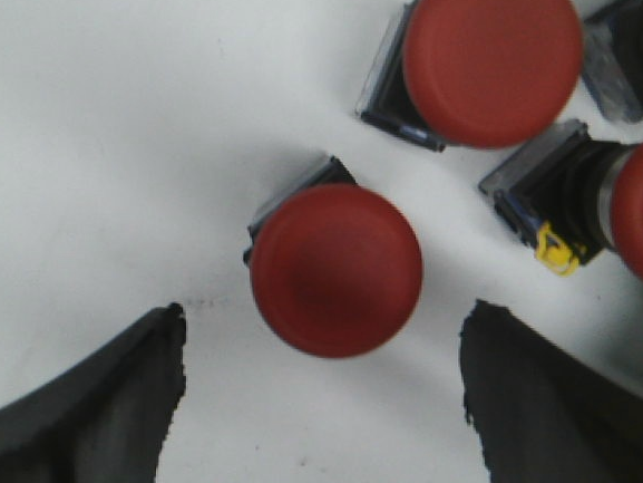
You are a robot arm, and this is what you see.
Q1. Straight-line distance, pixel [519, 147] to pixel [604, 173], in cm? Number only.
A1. 5.9

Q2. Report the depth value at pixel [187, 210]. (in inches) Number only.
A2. 7.4

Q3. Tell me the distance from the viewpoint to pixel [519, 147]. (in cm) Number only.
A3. 19.5

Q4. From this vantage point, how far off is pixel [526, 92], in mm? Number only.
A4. 115

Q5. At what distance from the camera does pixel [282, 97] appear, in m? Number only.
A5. 0.183

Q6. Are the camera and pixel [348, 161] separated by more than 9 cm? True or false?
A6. True.

